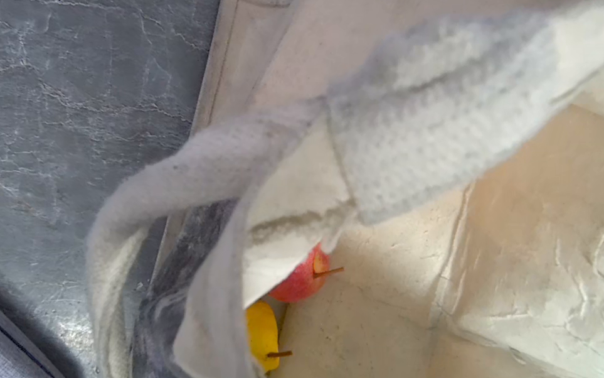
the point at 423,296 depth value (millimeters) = 346
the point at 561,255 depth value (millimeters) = 279
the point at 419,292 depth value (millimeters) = 347
